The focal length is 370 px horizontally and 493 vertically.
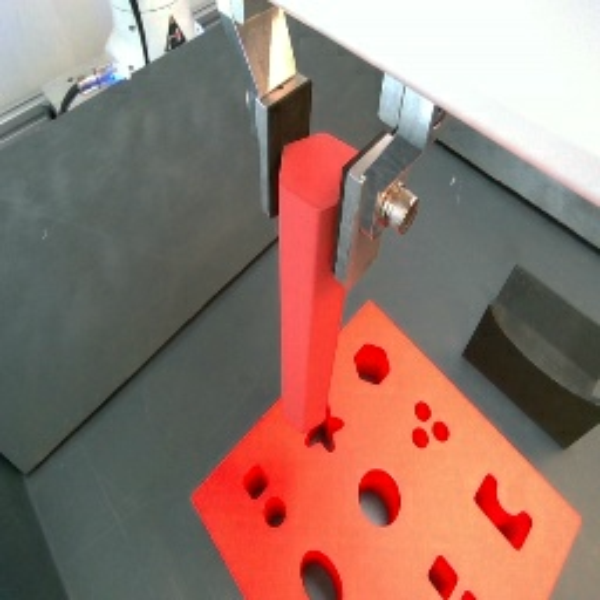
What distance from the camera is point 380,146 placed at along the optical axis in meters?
0.120

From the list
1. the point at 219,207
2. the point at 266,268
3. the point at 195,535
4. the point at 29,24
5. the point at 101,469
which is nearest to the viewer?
the point at 195,535

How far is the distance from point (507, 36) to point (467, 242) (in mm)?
478

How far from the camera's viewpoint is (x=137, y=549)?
0.332 meters

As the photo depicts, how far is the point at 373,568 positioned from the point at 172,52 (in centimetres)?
43.9

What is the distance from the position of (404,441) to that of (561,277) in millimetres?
307

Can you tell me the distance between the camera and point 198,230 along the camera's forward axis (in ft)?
1.428

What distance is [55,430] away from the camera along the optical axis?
0.365 metres

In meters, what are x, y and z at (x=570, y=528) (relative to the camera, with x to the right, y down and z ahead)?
(0.222, 0.136, 0.291)

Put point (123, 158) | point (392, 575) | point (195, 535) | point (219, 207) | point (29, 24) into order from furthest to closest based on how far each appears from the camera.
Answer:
point (29, 24) → point (219, 207) → point (123, 158) → point (195, 535) → point (392, 575)

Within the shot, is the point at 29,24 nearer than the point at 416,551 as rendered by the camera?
No

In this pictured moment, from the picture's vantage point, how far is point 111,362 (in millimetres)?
391

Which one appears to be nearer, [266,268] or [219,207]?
[219,207]

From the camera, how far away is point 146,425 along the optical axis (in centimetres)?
38.5

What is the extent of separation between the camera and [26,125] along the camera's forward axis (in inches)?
25.26

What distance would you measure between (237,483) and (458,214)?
408 mm

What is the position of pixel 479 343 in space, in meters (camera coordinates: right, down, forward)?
(0.199, 0.033, 0.390)

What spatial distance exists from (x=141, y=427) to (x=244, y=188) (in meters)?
0.243

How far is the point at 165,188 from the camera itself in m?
0.413

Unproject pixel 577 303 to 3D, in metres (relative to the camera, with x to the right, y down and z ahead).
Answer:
(0.351, 0.001, 0.448)

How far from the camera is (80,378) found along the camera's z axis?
37.6 centimetres

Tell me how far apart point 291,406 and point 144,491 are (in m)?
0.205

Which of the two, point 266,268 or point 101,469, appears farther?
point 266,268
